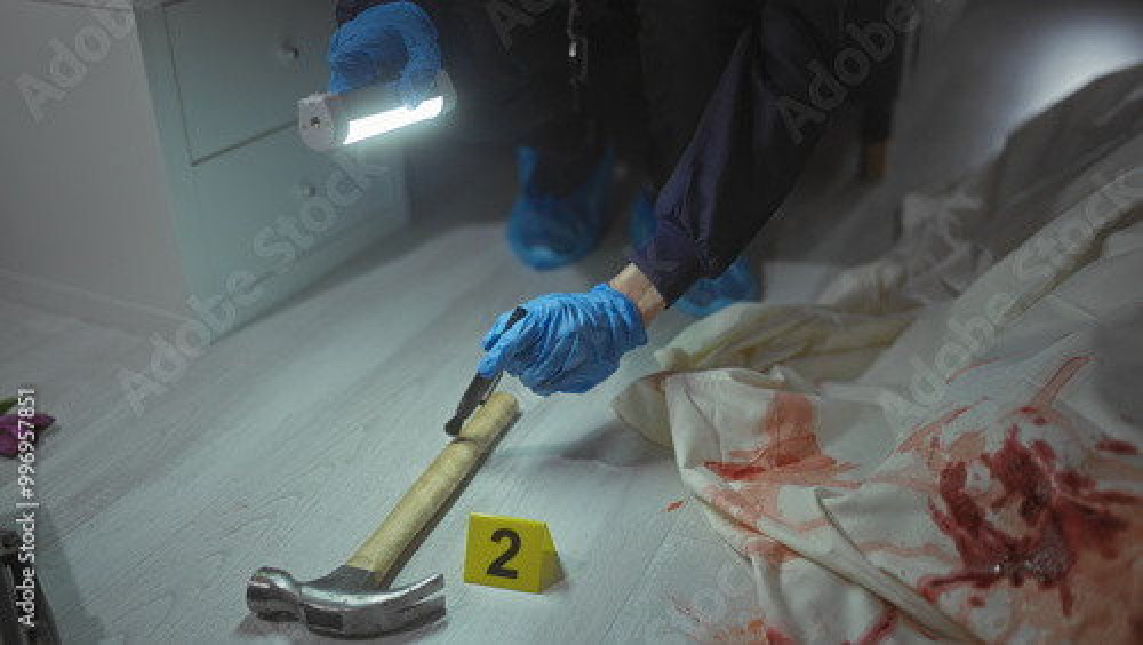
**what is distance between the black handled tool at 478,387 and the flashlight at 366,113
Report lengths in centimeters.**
23 centimeters

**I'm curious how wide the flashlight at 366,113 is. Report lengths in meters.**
0.04 meters

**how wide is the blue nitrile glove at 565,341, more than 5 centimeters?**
yep

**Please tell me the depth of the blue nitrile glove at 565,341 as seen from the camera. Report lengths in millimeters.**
1350 millimeters

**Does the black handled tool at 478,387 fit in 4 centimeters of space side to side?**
yep

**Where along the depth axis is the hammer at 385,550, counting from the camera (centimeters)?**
128 centimeters

